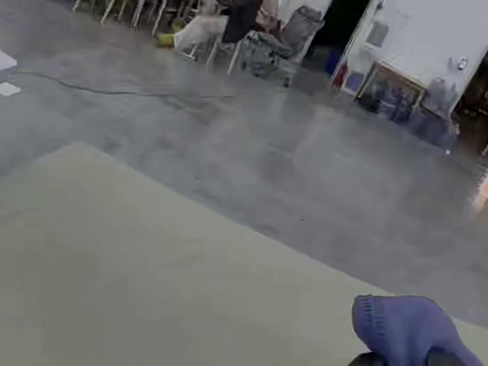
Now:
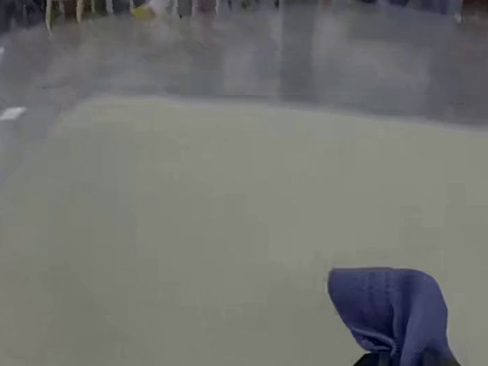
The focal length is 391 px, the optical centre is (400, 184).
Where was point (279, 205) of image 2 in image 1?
[211, 324]
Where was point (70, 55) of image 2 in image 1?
[81, 50]
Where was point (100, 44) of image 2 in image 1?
[113, 54]
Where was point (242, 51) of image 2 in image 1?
[237, 119]
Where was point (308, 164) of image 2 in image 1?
[252, 287]
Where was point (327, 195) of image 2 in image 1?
[259, 328]
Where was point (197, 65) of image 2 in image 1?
[190, 116]
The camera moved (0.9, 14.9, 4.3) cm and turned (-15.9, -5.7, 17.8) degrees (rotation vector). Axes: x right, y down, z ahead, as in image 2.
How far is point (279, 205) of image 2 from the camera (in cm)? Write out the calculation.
In image 1: (211, 324)
Lens distortion: too large to triangulate
Depth ~ 88.1 cm
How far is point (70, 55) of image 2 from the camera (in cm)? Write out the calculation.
In image 1: (81, 50)
Lens distortion: too large to triangulate
Depth ~ 282.8 cm
